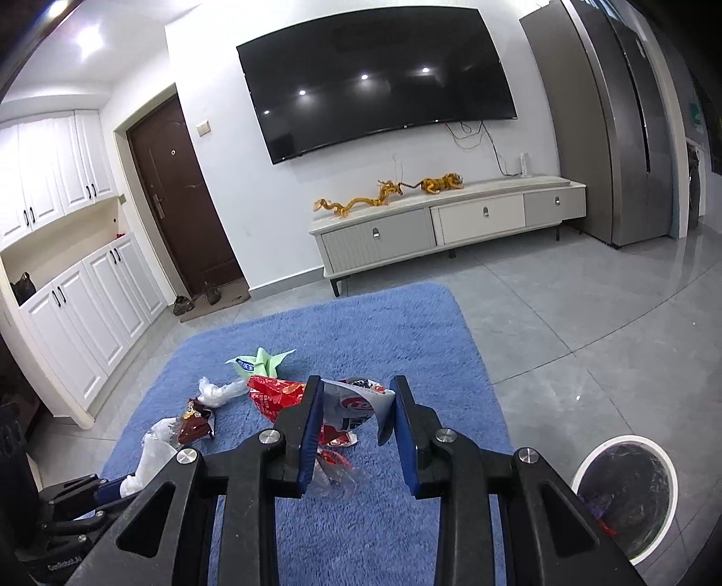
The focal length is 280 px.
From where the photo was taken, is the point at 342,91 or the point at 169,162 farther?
the point at 169,162

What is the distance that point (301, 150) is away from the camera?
1.326 m

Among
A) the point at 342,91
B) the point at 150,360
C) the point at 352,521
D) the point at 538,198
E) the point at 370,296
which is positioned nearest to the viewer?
the point at 352,521

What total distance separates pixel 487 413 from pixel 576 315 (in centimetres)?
102.8

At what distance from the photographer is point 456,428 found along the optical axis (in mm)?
230

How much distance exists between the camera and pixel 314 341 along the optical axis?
0.411 meters

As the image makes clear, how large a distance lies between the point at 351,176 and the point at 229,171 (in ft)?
2.469

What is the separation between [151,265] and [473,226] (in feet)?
8.560

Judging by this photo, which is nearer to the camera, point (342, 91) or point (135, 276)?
point (342, 91)

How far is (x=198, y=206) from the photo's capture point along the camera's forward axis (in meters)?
2.009

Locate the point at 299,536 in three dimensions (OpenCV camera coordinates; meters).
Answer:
(-0.048, 0.189, 0.175)

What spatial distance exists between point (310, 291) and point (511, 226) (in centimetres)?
130.3

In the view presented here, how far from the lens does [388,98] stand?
3.906 feet

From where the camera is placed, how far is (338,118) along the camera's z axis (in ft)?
4.078

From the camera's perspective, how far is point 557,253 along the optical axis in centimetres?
131.5

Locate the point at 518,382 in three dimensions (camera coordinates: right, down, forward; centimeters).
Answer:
(51.0, 21.8, 75.1)

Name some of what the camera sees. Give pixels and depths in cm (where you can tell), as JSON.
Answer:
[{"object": "red-and-silver snack wrapper", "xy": [352, 400], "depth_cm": 11.4}, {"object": "white-rimmed bin", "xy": [624, 495]}]

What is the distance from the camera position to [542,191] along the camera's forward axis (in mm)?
1266
